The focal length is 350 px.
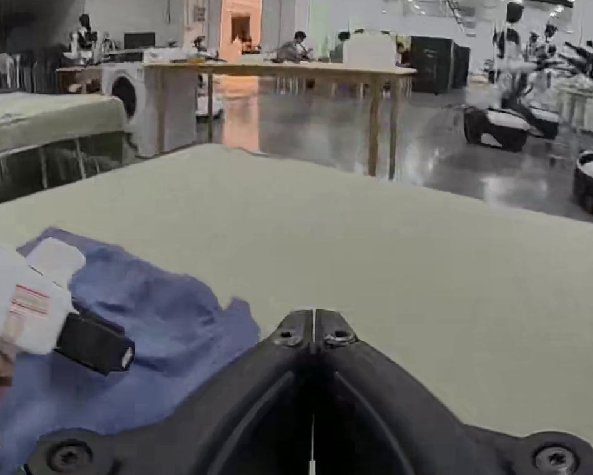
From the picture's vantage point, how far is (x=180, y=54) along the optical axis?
229.6cm

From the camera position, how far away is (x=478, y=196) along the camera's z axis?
6.855 ft

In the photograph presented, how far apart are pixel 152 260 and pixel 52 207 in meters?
0.400

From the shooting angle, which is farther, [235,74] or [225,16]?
[225,16]

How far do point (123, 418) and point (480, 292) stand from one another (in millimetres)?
516

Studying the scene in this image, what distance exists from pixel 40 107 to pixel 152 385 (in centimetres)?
192.9

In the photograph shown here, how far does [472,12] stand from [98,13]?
794.1 centimetres

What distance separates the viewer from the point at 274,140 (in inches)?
130.47

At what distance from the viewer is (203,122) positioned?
3793 millimetres

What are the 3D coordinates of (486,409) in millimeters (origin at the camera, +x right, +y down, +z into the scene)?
(200, 198, 329)

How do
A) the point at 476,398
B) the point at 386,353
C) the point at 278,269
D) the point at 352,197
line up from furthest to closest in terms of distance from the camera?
the point at 352,197
the point at 278,269
the point at 386,353
the point at 476,398

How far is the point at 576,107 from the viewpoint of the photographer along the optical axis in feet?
9.349

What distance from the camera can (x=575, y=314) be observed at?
1.444ft

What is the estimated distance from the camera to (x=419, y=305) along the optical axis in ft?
1.643

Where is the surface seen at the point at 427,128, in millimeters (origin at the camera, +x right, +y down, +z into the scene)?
(1630, -1313, 4041)

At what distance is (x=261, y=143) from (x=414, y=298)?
2.879m

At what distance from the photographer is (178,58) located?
2277 millimetres

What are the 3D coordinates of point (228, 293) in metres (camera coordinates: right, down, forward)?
(-0.100, 0.085, 0.523)

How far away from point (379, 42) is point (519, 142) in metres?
2.262

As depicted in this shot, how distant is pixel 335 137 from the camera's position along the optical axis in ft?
11.545

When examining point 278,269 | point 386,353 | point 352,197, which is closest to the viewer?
point 386,353

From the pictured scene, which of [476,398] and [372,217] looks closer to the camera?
[476,398]

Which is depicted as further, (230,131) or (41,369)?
(230,131)
